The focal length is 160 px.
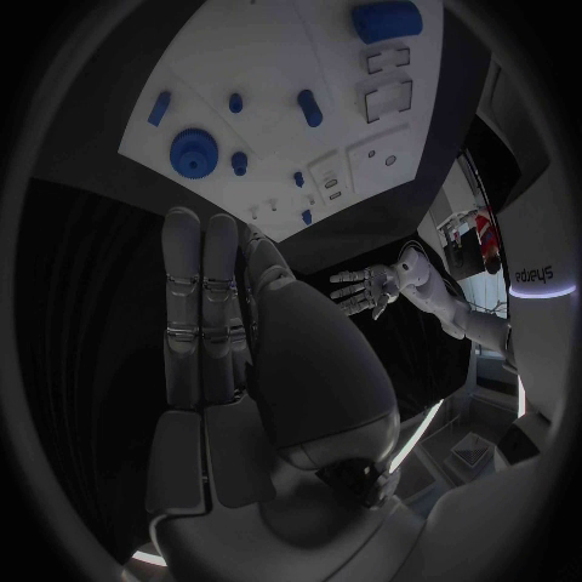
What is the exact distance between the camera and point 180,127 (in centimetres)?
12.3

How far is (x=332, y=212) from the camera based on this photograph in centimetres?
36.5

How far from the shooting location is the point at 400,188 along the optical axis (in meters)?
0.311

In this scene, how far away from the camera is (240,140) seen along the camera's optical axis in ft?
0.542

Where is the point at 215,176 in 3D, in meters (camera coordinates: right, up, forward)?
(-0.106, 0.134, 0.202)

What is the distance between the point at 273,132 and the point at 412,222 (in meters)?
0.598

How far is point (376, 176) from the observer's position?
0.261 meters

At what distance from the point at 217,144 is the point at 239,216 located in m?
0.141

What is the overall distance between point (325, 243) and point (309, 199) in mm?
231

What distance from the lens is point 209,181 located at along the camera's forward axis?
20.5 centimetres

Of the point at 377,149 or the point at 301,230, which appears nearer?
the point at 377,149

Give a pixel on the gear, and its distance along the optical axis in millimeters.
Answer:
(194, 153), 143 millimeters

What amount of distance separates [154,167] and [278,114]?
0.167 metres

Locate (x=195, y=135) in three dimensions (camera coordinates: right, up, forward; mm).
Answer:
(-102, 138, 132)

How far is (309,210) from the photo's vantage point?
340 mm

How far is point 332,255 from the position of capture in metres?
0.642

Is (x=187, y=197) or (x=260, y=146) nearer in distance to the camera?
(x=260, y=146)

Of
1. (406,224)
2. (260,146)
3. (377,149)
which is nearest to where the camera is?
(260,146)
